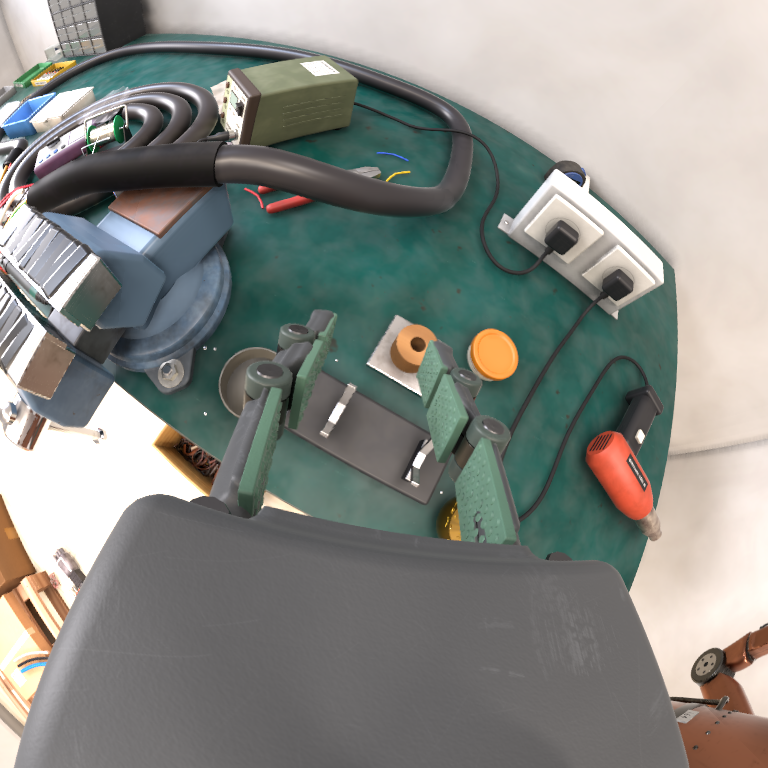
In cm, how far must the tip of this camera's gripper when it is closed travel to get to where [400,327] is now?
21.1

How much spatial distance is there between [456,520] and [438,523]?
0.079 ft

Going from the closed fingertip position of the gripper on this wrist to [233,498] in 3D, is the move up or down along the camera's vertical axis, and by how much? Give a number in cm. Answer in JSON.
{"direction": "down", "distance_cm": 3.7}

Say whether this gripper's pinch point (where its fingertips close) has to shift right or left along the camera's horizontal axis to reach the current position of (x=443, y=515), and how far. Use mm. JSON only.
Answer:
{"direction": "right", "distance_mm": 62}

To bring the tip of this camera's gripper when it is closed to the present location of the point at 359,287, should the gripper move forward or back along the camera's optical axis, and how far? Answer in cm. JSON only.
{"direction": "forward", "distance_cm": 21.4}

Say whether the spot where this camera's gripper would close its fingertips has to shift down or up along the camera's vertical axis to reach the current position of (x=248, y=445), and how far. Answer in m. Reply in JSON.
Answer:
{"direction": "down", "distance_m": 0.026}

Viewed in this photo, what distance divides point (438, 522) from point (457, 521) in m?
0.03

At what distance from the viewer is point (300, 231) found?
1.271ft

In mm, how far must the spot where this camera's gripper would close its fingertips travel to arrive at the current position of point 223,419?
221

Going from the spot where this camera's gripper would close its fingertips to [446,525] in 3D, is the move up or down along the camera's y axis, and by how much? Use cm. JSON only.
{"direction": "down", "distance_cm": 14.8}

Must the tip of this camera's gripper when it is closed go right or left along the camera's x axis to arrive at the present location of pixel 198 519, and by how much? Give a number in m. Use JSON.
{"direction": "left", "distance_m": 0.022}

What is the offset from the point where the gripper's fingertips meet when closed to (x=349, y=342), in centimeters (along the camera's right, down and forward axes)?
(-3.4, -3.4, 19.5)

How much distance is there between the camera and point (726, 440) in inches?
36.60

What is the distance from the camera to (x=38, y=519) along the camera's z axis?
74.6 centimetres

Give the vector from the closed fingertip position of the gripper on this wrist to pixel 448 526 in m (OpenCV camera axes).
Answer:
(0.065, 0.148, 0.136)

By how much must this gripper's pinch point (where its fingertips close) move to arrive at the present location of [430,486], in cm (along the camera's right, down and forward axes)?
(5.0, 11.4, 16.3)

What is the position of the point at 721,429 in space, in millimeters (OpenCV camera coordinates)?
(1396, 188, 909)

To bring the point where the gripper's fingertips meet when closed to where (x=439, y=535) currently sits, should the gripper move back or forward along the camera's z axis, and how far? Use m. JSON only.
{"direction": "forward", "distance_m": 0.150}

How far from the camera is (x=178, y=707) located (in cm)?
1.8

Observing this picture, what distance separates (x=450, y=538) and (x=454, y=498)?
4.4 centimetres
